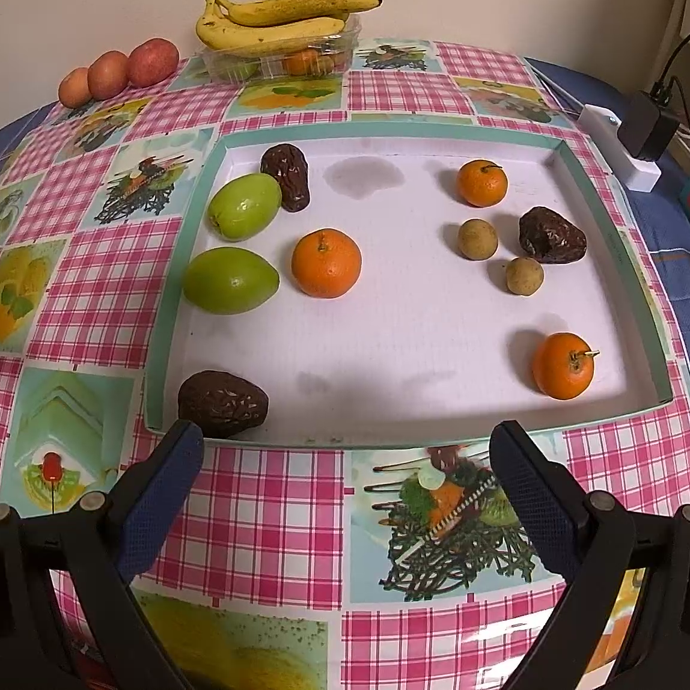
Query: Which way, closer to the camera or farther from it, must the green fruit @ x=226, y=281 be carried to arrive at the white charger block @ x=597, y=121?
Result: farther
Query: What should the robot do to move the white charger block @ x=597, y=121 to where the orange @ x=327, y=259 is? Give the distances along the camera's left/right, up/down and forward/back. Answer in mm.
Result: 285 mm left / 185 mm down / 94 mm back
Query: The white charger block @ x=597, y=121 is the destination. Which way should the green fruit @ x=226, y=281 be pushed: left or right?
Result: right
